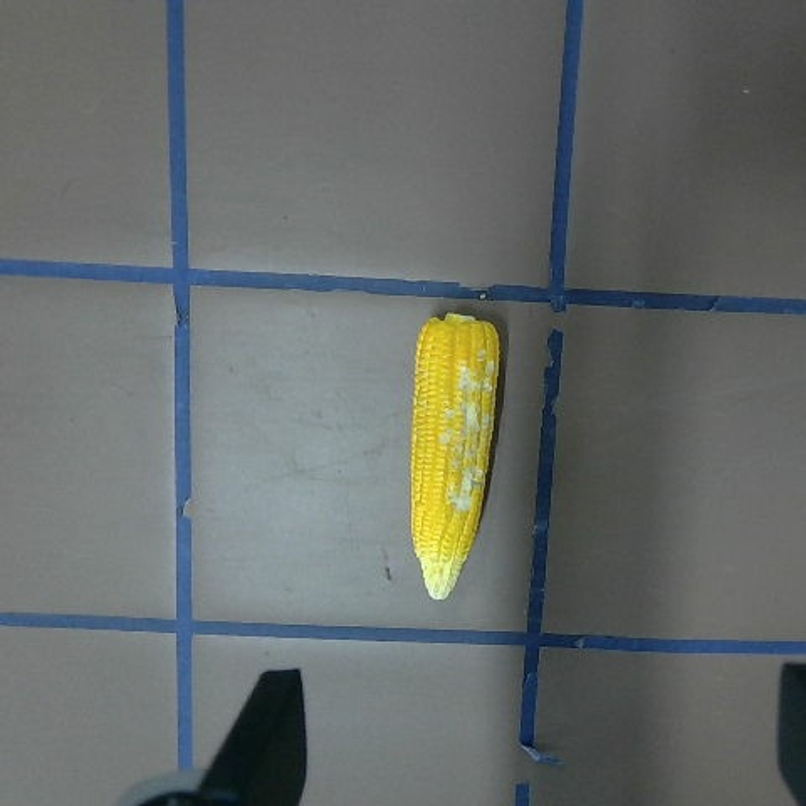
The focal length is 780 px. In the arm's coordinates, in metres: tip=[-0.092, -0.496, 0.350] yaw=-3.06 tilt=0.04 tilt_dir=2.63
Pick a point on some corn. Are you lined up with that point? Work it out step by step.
Corn: pixel (457, 365)
Where the gripper would land: (482, 430)
Error right in the image ≈ -0.014 m
Error up in the image ≈ 0.040 m
Image right, in the arm's axes = (cos(yaw), sin(yaw)) = (cos(-3.06), sin(-3.06)) = (-0.997, -0.082)
Image up, in the arm's axes = (-sin(yaw), cos(yaw)) = (0.082, -0.997)
Move = error right × image right + error up × image up = -0.014 × (-0.997, -0.082) + 0.040 × (0.082, -0.997) = (0.017, -0.039) m
Goal = tip + move = (-0.092, -0.496) + (0.017, -0.039) = (-0.075, -0.535) m
Distance to move = √(0.017² + (-0.039)²) = 0.043 m
Lined up (within 0.02 m)? 0.043 ≥ 0.02, so no
